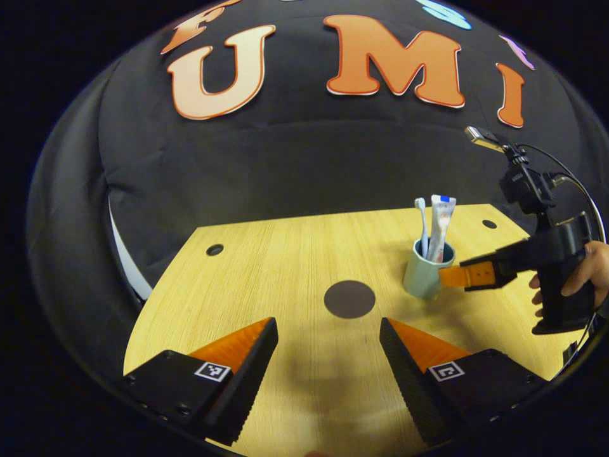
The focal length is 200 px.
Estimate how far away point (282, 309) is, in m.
0.329
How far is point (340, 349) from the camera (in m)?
0.257
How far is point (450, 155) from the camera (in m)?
0.488
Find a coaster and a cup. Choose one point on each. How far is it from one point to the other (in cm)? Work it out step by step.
Coaster: at (349, 299), depth ≈ 34.0 cm
Cup: at (421, 279), depth ≈ 30.4 cm
Difference in the image plane ≈ 12.5 cm
Depth difference = 34.0 - 30.4 = 3.6 cm
Distance = √(difference in the image plane² + depth difference²) = √(12.5² + 3.6²) = 13.0 cm
